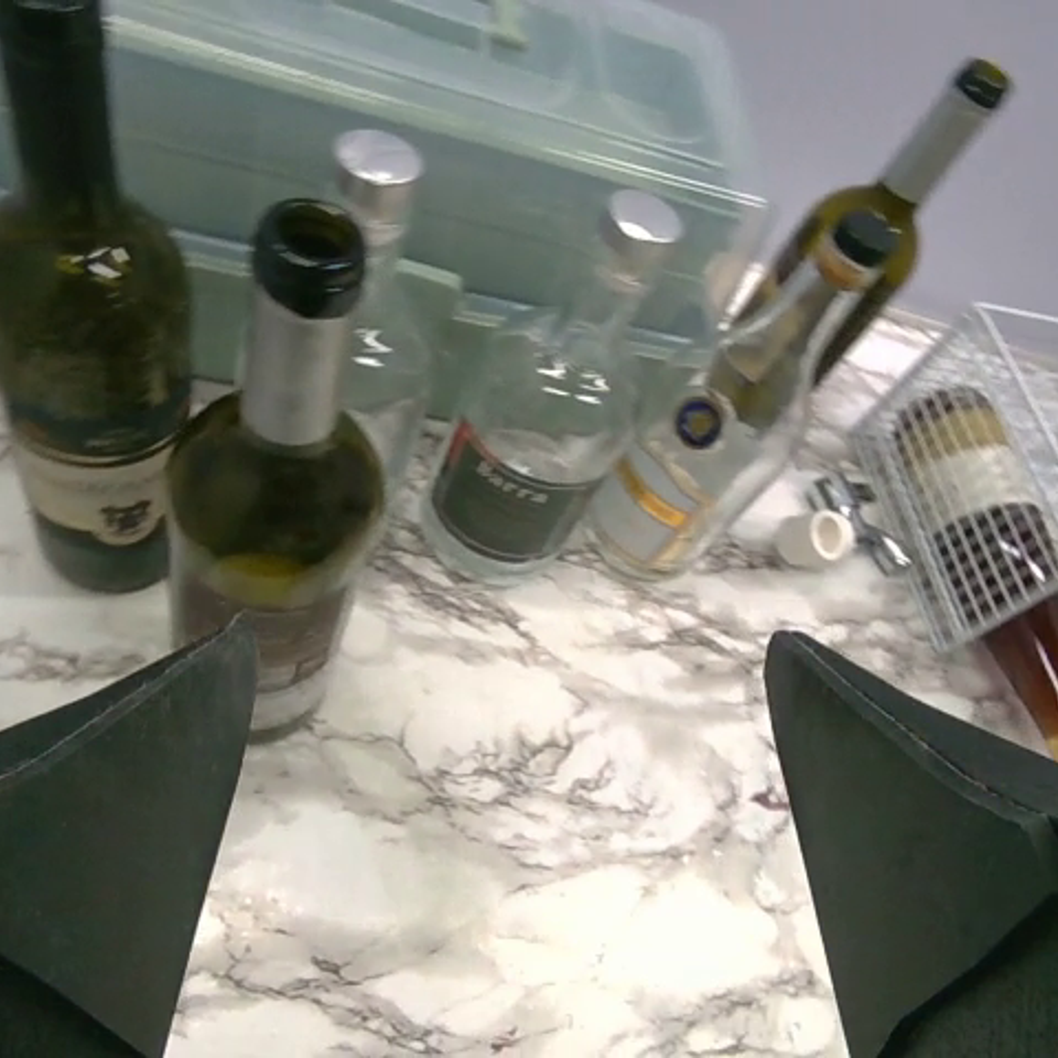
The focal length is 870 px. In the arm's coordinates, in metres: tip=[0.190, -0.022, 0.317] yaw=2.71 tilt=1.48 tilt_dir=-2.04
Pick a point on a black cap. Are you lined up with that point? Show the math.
Black cap: pixel (309, 247)
Spot straight below the gripper: (317, 947)
Gap right in the picture ~ -0.049 m
Gap up in the picture ~ 0.112 m
Picture right, in the arm's axes = (cos(yaw), sin(yaw)) = (cos(2.71), sin(2.71)) = (-0.908, 0.418)
Picture up, in the arm's axes = (-sin(yaw), cos(yaw)) = (-0.418, -0.908)
Move = gap right * picture right + gap up * picture up = -0.049 * (-0.908, 0.418) + 0.112 * (-0.418, -0.908) = (-0.002, -0.122) m
Goal = tip + move = (0.190, -0.022) + (-0.002, -0.122) = (0.188, -0.144) m
Distance to move = sqrt((-0.002)**2 + (-0.122)**2) = 0.122 m
Lined up (within 0.02 m)? 0.122 >= 0.02, so no
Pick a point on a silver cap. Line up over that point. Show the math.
Silver cap: pixel (642, 230)
Spot straight below the gripper: (317, 947)
Gap right in the picture ~ 0.070 m
Gap up in the picture ~ 0.231 m
Picture right, in the arm's axes = (cos(yaw), sin(yaw)) = (cos(2.71), sin(2.71)) = (-0.908, 0.418)
Picture up, in the arm's axes = (-sin(yaw), cos(yaw)) = (-0.418, -0.908)
Move = gap right * picture right + gap up * picture up = 0.070 * (-0.908, 0.418) + 0.231 * (-0.418, -0.908) = (-0.160, -0.180) m
Goal = tip + move = (0.190, -0.022) + (-0.160, -0.180) = (0.030, -0.202) m
Distance to move = sqrt((-0.160)**2 + (-0.180)**2) = 0.241 m
Already lined up (within 0.02 m)? 0.241 >= 0.02, so no
